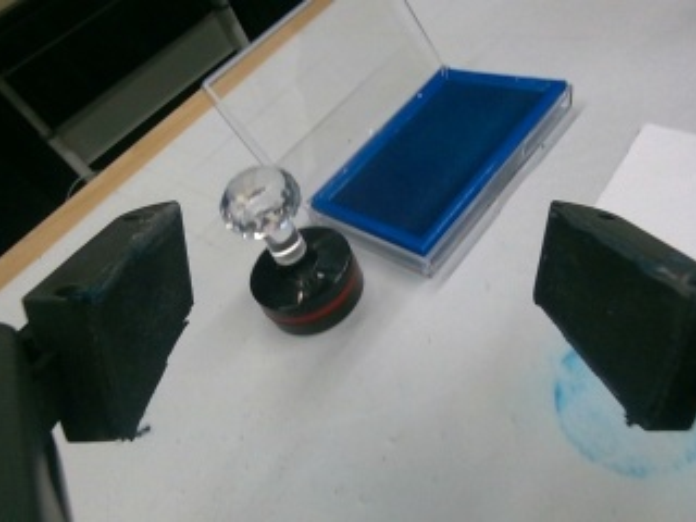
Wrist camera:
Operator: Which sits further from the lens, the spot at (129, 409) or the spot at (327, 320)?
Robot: the spot at (327, 320)
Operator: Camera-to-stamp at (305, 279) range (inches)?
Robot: Estimated at 8.6 inches.
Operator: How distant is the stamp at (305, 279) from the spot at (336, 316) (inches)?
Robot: That's roughly 0.9 inches.
